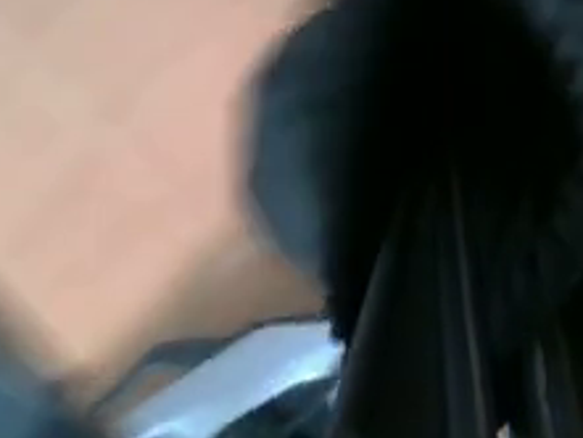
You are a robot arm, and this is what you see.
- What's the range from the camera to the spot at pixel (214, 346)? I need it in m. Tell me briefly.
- The camera is 1.06 m from the spot at pixel (214, 346).
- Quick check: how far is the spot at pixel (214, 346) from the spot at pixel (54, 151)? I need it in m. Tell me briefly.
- roughly 0.49 m
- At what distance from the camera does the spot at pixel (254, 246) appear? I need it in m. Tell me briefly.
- It's about 1.28 m away.
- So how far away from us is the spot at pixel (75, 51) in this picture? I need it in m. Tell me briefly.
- 1.41 m from the camera.
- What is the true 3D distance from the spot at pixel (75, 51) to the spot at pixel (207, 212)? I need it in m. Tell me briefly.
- Straight line: 0.35 m.
